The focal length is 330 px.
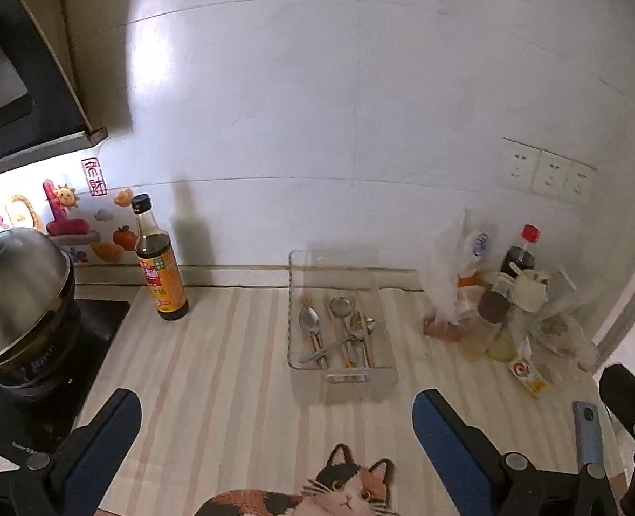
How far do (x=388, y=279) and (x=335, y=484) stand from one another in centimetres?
40.1

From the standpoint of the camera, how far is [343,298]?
63.1cm

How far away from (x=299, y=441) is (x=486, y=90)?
59.6cm

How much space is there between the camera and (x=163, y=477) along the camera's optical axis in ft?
1.104

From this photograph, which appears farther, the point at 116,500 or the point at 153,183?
the point at 153,183

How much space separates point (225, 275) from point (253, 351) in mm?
183

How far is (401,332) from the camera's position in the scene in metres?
0.572

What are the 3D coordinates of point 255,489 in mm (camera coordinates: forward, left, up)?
(343, 72, -292)

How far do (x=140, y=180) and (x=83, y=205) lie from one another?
0.506 feet

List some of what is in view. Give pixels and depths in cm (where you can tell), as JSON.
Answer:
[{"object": "clear tray", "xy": [339, 386]}, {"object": "sauce bottle", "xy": [160, 265], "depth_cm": 49.6}]

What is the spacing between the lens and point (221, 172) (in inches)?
20.55

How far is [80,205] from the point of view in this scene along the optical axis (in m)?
0.535

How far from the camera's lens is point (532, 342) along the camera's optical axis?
0.542 m

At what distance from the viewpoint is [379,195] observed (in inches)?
21.77

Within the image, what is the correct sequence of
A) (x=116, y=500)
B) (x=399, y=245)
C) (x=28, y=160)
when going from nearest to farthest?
(x=116, y=500) < (x=28, y=160) < (x=399, y=245)

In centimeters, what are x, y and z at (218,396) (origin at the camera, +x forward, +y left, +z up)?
(45.2, 14.7, -20.7)

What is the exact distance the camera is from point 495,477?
63 millimetres

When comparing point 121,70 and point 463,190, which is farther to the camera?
point 463,190
